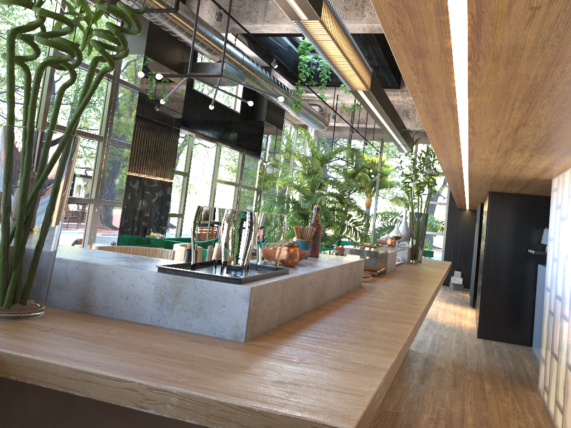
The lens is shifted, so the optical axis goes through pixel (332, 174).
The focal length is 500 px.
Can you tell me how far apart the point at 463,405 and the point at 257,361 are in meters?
3.45

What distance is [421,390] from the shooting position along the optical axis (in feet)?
14.2

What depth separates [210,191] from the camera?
925 cm

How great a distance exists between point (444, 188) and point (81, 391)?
1281 centimetres

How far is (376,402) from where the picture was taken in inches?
42.9

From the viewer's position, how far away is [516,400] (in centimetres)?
433

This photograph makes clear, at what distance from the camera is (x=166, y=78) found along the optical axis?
696cm

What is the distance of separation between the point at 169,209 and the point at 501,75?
7027 mm

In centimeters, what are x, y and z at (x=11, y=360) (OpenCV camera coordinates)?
(-70, 40, 107)

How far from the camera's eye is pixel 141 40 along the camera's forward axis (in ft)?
21.3

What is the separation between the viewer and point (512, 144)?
10.8 ft

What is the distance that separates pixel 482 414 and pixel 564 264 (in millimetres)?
1349

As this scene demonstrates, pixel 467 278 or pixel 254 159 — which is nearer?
pixel 254 159

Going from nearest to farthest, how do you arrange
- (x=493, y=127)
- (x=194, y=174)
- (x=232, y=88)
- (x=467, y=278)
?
1. (x=493, y=127)
2. (x=194, y=174)
3. (x=232, y=88)
4. (x=467, y=278)

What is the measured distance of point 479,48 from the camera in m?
1.65

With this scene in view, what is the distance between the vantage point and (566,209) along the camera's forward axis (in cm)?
402

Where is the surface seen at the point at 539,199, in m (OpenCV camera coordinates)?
(2.82, 0.35, 6.76)

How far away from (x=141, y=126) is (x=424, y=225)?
392cm

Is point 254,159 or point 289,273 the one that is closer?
point 289,273

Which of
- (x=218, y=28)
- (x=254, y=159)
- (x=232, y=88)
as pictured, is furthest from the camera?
(x=254, y=159)

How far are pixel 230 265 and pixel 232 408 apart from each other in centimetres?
56

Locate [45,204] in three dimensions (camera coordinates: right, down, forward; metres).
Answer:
(-0.78, 0.08, 1.35)

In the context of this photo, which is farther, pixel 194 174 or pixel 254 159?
pixel 254 159
